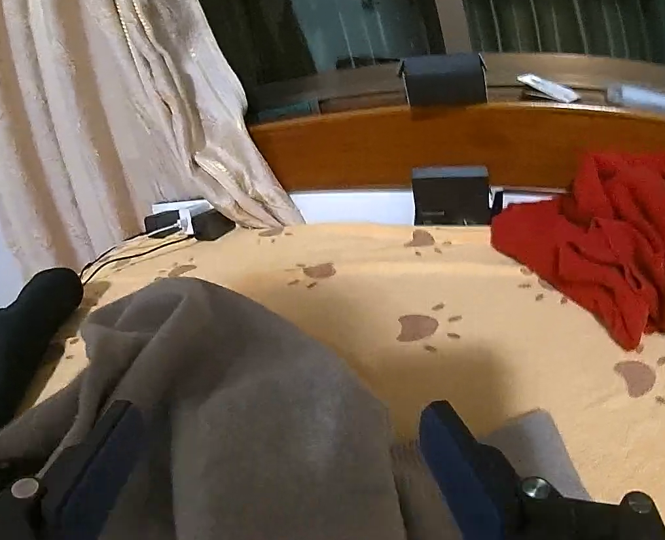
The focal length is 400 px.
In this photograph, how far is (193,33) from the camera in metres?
0.574

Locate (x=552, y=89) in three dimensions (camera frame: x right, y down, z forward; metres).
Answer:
(0.290, -0.232, 0.424)

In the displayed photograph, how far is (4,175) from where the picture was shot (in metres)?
0.762

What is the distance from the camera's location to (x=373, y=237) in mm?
522

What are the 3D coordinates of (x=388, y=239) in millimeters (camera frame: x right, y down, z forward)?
(72, -38, 510)

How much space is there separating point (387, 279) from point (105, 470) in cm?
36.4

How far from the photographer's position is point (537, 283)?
1.197 ft

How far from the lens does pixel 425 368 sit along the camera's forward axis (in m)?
0.293

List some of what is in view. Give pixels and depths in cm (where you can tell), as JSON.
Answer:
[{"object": "black garment", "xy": [0, 351], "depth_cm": 31.9}, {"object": "crumpled red garment", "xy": [633, 246]}, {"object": "wooden headboard", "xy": [470, 141], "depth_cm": 46.7}, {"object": "curtain", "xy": [78, 63], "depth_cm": 60.0}]

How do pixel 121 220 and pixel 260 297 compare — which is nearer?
pixel 260 297

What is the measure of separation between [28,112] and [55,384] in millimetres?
723

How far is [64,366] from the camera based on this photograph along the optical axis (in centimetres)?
35.2

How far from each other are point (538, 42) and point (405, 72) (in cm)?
166.1

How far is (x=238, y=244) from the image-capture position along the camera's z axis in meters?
0.591

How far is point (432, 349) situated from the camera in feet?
1.018

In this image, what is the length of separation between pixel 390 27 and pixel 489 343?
521 mm

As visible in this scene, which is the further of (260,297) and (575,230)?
(260,297)

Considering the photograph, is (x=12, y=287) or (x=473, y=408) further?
(x=12, y=287)
